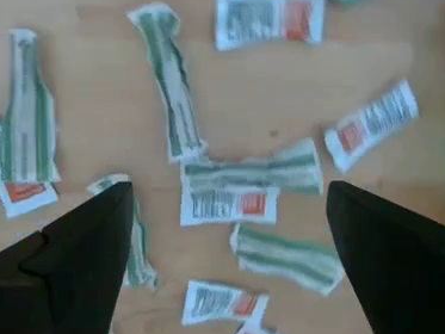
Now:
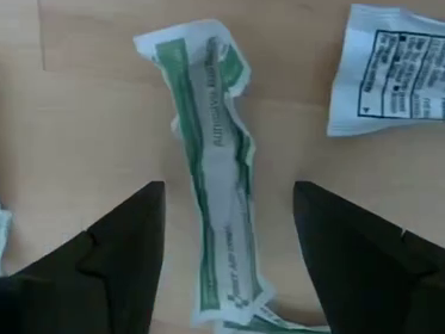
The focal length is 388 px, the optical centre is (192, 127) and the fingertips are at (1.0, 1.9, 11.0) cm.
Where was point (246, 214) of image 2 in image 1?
[186, 97]
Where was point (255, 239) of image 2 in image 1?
[194, 114]
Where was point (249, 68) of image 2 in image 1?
[180, 20]
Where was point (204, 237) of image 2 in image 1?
[168, 110]
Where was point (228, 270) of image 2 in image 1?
[183, 128]
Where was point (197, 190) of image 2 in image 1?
[162, 85]
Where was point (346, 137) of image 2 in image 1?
[225, 51]
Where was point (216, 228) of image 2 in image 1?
[174, 104]
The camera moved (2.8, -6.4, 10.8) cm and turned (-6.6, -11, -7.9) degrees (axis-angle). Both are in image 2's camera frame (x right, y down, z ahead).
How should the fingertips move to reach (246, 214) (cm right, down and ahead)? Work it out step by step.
In image 1: (186, 97)
Lens distortion: small
Without the rotation = (186, 97) rotated by (6.6, 11, 7.9) degrees = (269, 55)
Disparity in y = 55 - 214 = -159 px
Pixels from centre = 55 - 127 = -72 px
Depth = (focal length × move down - pixels from centre × move ahead) / disparity = (388 × (-6.4) - (-72) × 10.8) / (-159) = (-2483.2 - (-777.6)) / (-159) = -1705.6 / (-159) = 10.7 cm
Right of the camera = (x - centre x) × depth / focal length = (246 - 192) × 10.7 / 388 = 1.5 cm
Down from the camera = (y - centre y) × depth / focal length = (214 - 127) × 10.7 / 388 = 2.4 cm
Offset = (right, down, depth) - fingertips = (1.5, 2.4, 10.7) - (1.0, 1.9, 11.0) = (0.5, 0.5, -0.3) cm
Between the fingers? yes
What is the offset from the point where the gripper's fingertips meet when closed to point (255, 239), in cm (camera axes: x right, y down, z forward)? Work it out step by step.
In image 1: (194, 114)
Lens distortion: small
Without the rotation = (194, 114) rotated by (6.6, 11, 7.9) degrees = (275, 74)
Disparity in y = 74 - 239 = -165 px
Pixels from centre = 74 - 127 = -53 px
Depth = (focal length × move down - pixels from centre × move ahead) / disparity = (388 × (-6.4) - (-53) × 10.8) / (-165) = (-2483.2 - (-572.4)) / (-165) = -1910.8 / (-165) = 11.6 cm
Right of the camera = (x - centre x) × depth / focal length = (255 - 192) × 11.6 / 388 = 1.9 cm
Down from the camera = (y - centre y) × depth / focal length = (239 - 127) × 11.6 / 388 = 3.3 cm
Offset = (right, down, depth) - fingertips = (1.9, 3.3, 11.6) - (1.0, 1.9, 11.0) = (0.9, 1.4, 0.6) cm
Between the fingers? maybe
